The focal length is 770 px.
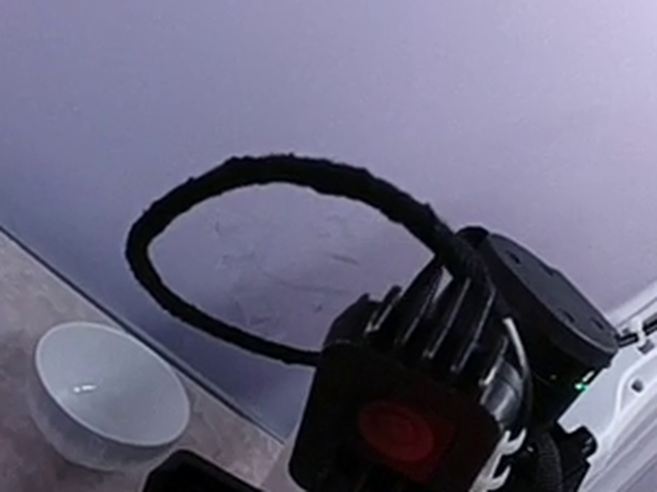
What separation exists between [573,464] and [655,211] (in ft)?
1.41

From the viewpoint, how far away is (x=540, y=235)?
0.67m

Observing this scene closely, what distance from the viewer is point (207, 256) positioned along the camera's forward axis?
2.433 ft

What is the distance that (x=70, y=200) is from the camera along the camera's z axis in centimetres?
75.6

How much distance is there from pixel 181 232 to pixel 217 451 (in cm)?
22.7

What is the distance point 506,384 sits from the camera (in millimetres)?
126

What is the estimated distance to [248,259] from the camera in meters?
0.73

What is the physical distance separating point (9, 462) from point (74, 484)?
0.162 ft

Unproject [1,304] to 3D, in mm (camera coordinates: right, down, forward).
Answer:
(-274, 48, 602)

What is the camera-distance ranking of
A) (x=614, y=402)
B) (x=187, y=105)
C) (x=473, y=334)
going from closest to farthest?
(x=473, y=334), (x=614, y=402), (x=187, y=105)

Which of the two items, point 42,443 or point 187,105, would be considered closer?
point 42,443

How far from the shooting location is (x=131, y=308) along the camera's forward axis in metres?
0.77

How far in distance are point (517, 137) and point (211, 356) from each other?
1.194ft

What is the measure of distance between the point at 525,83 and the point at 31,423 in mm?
485

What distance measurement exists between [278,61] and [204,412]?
31.9 cm

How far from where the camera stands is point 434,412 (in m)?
0.13

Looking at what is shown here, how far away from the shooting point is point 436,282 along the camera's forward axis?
0.14m

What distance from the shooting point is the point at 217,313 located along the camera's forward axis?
2.482 ft

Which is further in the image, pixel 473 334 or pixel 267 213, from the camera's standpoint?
pixel 267 213

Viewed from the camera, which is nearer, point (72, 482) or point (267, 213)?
point (72, 482)

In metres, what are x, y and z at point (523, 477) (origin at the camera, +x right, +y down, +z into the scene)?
(0.071, 0.081, 0.259)

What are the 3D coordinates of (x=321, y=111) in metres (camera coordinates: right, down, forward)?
(-0.005, -0.120, 0.680)

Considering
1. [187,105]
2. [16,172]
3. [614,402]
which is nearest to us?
[614,402]
